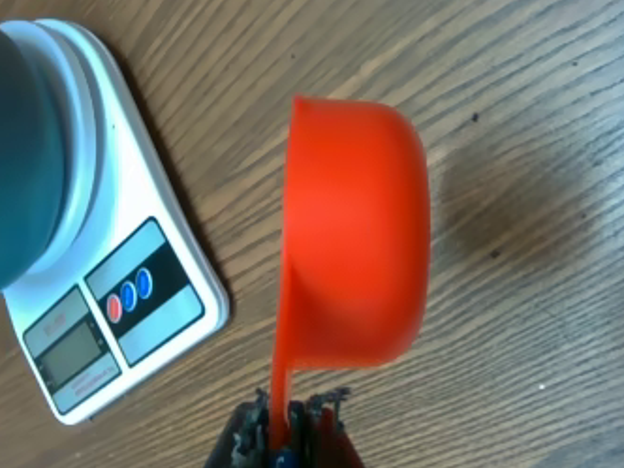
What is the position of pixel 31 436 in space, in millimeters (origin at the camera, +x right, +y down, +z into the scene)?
(-186, 134, 403)

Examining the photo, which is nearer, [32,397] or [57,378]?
[57,378]

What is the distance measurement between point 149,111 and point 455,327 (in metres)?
0.20

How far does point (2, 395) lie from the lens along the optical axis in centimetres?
42.1

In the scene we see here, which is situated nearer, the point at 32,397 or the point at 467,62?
the point at 467,62

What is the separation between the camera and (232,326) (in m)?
0.30

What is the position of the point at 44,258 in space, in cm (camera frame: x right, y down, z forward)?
(-14.1, 1.3, 31.8)

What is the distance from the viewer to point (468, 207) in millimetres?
231

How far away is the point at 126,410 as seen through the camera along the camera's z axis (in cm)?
34.7

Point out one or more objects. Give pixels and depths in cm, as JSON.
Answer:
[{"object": "red scoop", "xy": [352, 235], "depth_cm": 11.8}]

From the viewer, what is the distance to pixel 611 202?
0.20 meters

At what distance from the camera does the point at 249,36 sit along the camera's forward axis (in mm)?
286

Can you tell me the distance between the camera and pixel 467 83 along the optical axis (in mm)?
229

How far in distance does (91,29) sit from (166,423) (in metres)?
0.23

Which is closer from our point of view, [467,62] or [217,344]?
[467,62]

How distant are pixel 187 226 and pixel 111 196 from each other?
4.7cm

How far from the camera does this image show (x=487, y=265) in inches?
8.95

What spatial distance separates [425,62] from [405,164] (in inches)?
4.95
